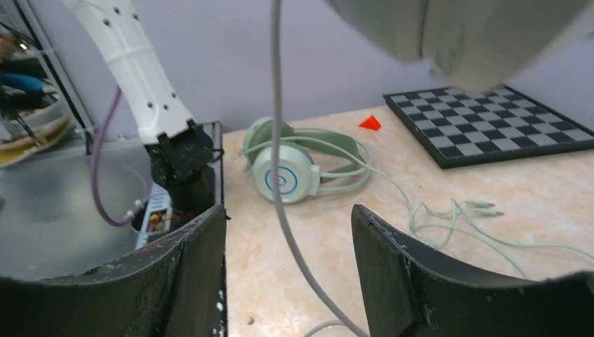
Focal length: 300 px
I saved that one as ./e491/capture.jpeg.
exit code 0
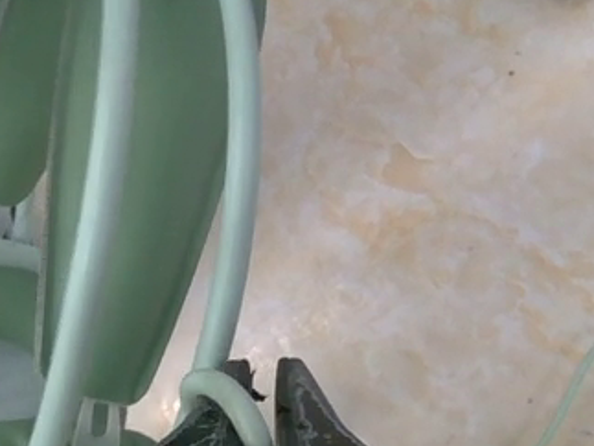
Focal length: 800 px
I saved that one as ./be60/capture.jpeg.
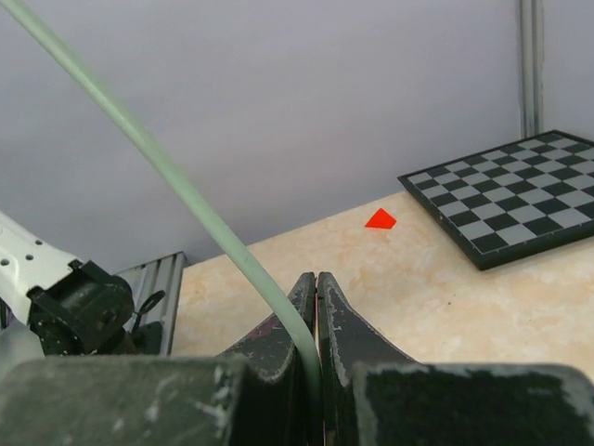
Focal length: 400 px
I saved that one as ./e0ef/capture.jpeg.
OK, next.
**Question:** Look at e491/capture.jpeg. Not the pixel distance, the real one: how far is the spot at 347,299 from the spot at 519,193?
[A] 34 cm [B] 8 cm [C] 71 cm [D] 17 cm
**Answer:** [A] 34 cm

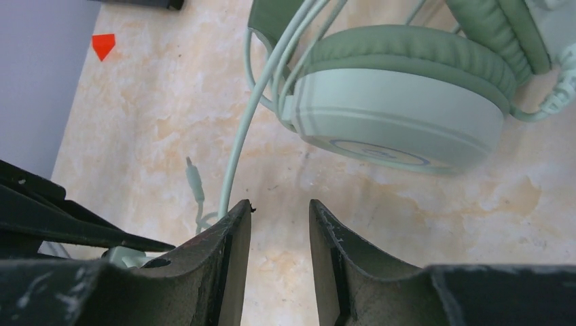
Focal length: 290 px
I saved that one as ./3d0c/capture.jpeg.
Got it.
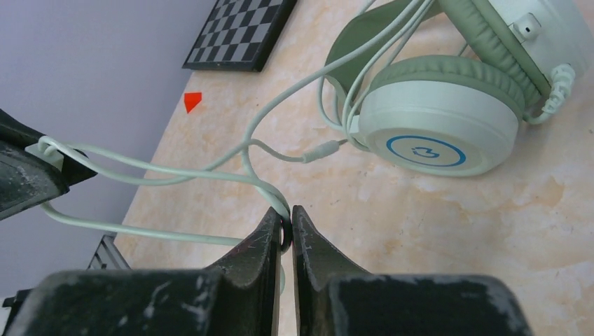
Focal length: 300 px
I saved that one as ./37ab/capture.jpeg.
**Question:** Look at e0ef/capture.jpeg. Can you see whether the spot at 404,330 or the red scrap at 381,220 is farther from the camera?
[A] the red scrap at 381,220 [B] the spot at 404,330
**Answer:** [A] the red scrap at 381,220

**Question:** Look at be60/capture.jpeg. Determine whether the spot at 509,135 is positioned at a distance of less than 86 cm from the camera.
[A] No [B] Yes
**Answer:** [B] Yes

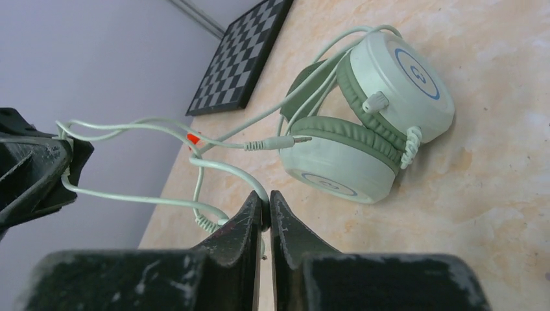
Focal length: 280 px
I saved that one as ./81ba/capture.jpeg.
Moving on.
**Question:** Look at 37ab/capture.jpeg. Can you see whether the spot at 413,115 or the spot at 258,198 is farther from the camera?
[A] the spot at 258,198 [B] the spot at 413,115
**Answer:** [A] the spot at 258,198

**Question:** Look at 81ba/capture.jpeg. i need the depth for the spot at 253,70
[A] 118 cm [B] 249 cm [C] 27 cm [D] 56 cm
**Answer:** [D] 56 cm

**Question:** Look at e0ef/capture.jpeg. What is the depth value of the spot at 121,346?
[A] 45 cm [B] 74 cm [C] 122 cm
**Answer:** [A] 45 cm

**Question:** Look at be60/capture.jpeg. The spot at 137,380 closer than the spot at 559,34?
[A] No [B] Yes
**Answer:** [B] Yes

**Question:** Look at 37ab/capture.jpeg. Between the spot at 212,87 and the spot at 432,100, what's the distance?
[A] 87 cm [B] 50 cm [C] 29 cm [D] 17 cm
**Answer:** [B] 50 cm

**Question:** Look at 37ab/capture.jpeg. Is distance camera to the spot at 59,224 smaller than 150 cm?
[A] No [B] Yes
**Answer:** [B] Yes

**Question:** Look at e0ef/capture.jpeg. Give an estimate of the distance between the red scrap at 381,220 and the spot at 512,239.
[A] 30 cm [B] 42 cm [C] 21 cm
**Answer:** [C] 21 cm

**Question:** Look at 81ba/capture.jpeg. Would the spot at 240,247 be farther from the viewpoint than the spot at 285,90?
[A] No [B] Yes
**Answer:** [A] No

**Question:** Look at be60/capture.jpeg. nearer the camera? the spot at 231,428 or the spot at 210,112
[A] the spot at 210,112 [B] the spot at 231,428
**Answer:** [B] the spot at 231,428

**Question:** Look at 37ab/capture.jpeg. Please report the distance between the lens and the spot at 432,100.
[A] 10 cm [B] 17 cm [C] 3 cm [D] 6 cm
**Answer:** [B] 17 cm

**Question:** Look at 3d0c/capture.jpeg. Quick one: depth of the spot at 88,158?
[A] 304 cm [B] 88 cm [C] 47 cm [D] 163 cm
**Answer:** [C] 47 cm

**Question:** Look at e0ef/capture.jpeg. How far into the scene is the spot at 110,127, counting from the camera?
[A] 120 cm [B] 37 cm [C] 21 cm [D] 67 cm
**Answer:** [D] 67 cm

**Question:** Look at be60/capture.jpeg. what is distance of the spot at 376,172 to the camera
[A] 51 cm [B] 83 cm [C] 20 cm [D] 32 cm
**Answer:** [A] 51 cm

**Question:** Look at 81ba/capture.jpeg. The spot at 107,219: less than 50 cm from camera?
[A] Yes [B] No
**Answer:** [B] No

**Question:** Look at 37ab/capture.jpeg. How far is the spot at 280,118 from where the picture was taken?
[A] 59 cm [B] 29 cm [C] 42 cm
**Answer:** [C] 42 cm

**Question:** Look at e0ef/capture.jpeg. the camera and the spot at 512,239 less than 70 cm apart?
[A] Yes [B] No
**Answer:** [A] Yes

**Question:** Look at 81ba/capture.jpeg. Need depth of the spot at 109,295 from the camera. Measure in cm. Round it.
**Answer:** 3 cm

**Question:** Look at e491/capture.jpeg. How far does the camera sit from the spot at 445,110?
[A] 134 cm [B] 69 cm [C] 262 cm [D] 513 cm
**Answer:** [B] 69 cm

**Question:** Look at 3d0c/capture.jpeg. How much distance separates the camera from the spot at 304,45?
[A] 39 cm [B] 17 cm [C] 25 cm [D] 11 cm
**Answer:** [C] 25 cm

